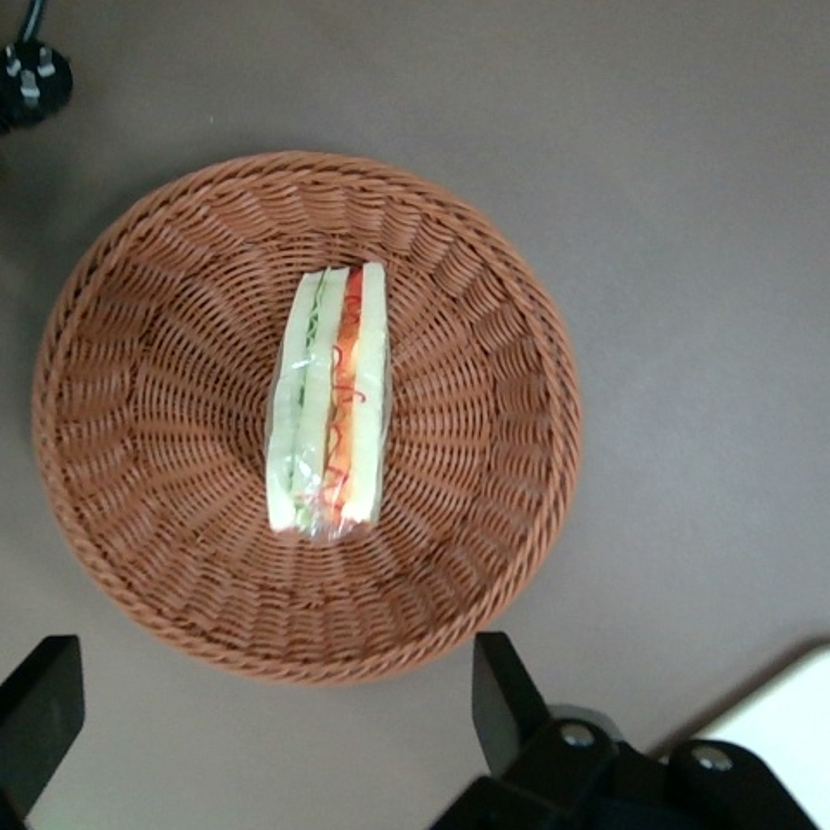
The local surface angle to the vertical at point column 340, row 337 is 41 degrees.
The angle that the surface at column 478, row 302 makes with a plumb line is 29 degrees.
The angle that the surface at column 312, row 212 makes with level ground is 56 degrees.
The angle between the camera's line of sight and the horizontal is 77 degrees.
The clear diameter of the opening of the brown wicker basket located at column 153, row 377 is 27cm.
